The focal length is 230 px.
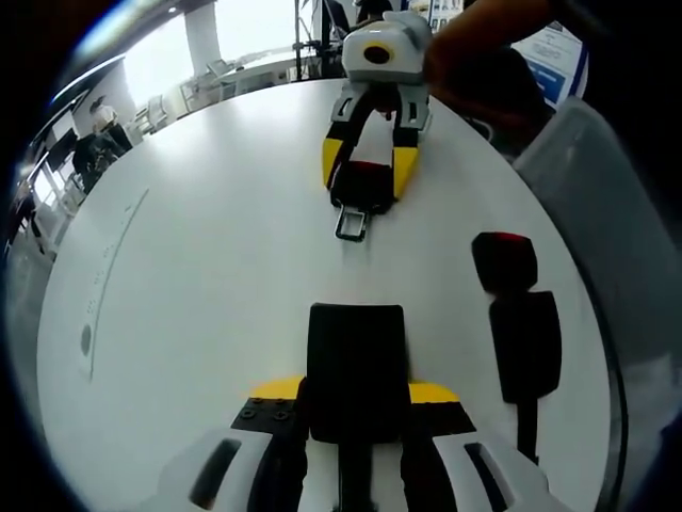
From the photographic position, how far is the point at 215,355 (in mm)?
131

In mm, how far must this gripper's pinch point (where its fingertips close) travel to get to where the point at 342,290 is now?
63

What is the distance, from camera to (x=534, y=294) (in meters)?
0.122

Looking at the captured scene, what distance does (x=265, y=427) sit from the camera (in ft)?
0.200

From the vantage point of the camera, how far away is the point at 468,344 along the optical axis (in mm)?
137

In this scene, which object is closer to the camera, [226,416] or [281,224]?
[226,416]

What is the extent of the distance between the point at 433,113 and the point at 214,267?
1.400 feet

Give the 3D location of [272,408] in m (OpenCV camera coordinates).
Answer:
(-0.032, 0.054, 0.074)

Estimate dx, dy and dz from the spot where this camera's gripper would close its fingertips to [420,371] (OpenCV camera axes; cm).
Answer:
(4.0, 0.5, 1.4)

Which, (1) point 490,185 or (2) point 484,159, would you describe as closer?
(1) point 490,185

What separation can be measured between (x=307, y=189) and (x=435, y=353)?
182mm

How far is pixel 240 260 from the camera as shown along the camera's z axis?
16.8cm

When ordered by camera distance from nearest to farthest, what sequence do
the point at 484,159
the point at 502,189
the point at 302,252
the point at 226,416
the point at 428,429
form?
1. the point at 428,429
2. the point at 226,416
3. the point at 302,252
4. the point at 502,189
5. the point at 484,159

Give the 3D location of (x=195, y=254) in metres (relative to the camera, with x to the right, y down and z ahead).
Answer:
(-0.145, -0.017, 0.172)

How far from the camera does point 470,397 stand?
119 mm

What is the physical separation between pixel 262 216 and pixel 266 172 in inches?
2.81

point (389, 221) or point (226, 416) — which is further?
point (389, 221)

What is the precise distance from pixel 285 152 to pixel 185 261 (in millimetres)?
175

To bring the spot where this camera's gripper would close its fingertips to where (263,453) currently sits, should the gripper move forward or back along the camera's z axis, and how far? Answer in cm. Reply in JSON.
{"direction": "back", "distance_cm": 7.0}

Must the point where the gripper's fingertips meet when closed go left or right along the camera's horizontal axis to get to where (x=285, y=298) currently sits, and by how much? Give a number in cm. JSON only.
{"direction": "left", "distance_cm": 5.1}

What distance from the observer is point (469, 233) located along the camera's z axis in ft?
0.603

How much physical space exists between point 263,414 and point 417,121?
0.239 meters

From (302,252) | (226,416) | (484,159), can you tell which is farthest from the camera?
(484,159)

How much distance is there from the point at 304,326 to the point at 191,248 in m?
0.140

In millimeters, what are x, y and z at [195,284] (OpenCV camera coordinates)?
(-133, 10, 158)

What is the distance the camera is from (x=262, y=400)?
7.8cm

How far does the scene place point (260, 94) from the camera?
0.416m
